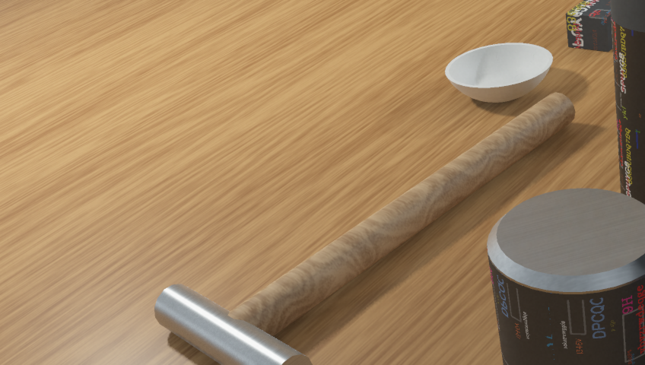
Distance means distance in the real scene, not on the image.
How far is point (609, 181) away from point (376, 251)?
16.2cm

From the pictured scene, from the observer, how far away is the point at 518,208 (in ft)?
1.207

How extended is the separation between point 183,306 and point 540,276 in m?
0.254

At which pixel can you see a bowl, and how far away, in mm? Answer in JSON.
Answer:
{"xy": [499, 71], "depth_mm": 761}

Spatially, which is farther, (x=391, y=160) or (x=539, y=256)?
(x=391, y=160)

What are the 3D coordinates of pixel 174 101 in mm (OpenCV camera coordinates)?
(-136, -74, 862)

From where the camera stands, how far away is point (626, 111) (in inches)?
20.29

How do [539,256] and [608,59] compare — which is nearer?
[539,256]

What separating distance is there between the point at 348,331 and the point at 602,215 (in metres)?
0.202

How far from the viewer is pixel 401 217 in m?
0.570

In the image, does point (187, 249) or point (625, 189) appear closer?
point (625, 189)

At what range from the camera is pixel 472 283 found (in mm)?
535

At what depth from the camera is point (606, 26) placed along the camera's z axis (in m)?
0.755

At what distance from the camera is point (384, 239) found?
56.0 centimetres

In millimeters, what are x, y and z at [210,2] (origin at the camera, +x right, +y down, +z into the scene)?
(-132, -211, 1105)

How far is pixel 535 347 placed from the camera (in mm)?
345

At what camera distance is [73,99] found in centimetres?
91.7

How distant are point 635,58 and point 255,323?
0.806 ft
